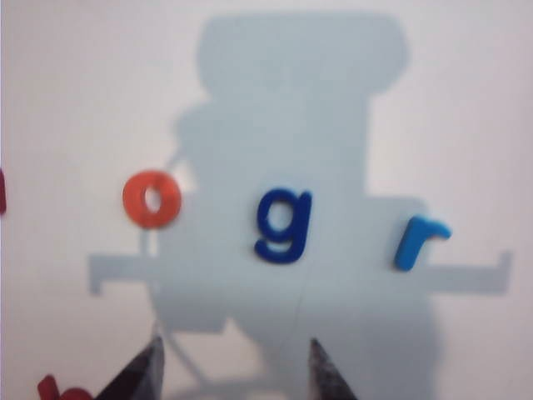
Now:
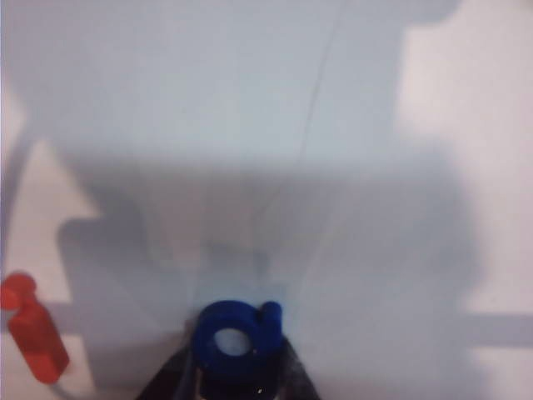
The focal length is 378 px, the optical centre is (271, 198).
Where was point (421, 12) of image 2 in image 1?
[349, 258]
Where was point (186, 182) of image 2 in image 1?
[246, 325]
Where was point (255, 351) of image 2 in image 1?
out of view
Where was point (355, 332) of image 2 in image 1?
out of view
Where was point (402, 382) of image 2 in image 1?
out of view
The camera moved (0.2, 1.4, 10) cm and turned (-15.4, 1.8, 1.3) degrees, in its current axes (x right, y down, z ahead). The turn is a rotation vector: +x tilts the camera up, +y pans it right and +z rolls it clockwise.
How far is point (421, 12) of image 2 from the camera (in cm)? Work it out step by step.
In image 1: (349, 258)
Lens distortion: small
Corrected for the turn = (349, 258) rotated by (15.4, -1.8, -1.3) degrees = (336, 154)
Parallax in y = 154 - 12 = 142 px
Pixels from centre = 154 - 198 = -44 px
Depth = (focal length * move down - pixels from centre * move ahead) / parallax = (378 * 1.4 - (-44) * 10) / 142 = (529.2 - (-440)) / 142 = 969.2 / 142 = 6.8 cm
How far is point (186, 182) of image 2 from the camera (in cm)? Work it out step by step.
In image 1: (246, 325)
Lens distortion: small
Corrected for the turn = (246, 325) rotated by (15.4, -1.8, -1.3) degrees = (237, 220)
Parallax in x = 237 - 186 = 51 px
Pixels from centre = 237 - 271 = -34 px
Depth = (focal length * move right - pixels from centre * move ahead) / parallax = (378 * 0.2 - (-34) * 10) / 51 = (75.6 - (-340)) / 51 = 415.6 / 51 = 8.1 cm
